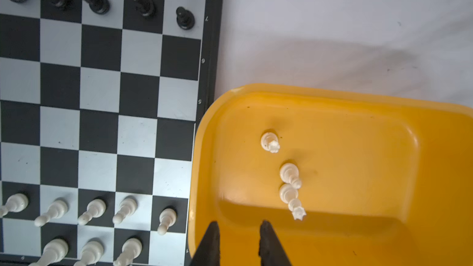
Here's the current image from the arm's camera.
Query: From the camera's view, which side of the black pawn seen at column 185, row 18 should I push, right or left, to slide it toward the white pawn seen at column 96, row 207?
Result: right
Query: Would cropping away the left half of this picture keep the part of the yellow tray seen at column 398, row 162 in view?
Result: yes
